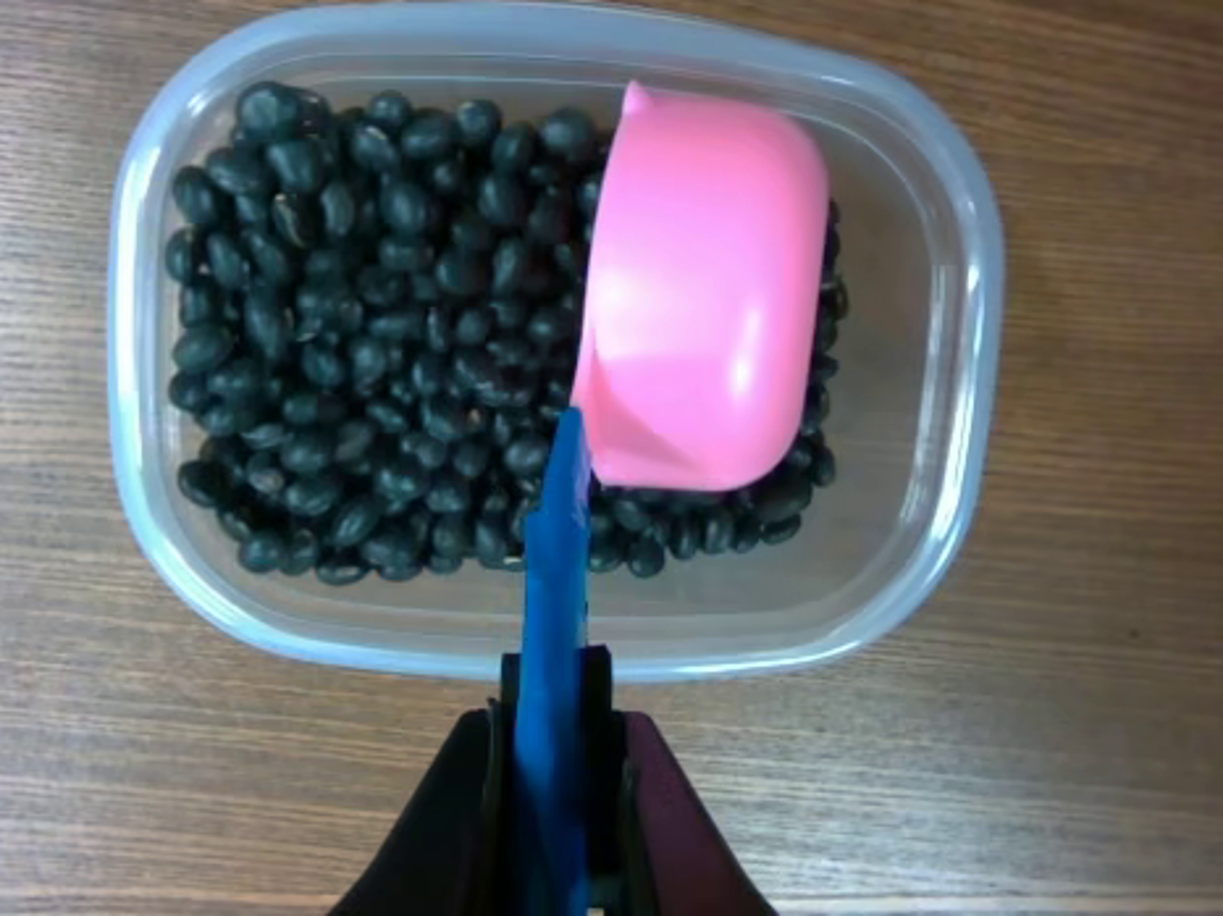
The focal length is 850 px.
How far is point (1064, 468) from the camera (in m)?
0.245
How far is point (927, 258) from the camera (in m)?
0.232
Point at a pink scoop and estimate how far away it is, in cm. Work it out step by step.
Location: (712, 203)
Edge pixels: (677, 487), (726, 101)
Span in pixels = √((726 − 677)² + (487 − 101)²) = 389 px
True span ≈ 6.6 cm
Depth = focal length × true span ÷ span in pixels = 850 × 6.6 ÷ 389 = 14.4 cm
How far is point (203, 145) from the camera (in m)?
0.142
